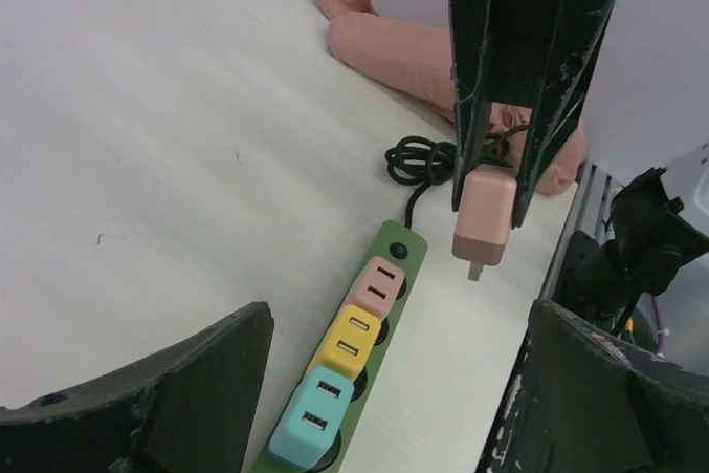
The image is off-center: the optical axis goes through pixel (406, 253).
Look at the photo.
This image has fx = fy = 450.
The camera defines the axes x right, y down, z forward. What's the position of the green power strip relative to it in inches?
(-2.8, 4.6, 9.4)
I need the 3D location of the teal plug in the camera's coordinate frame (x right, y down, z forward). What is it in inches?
(-1.8, 3.3, 8.5)
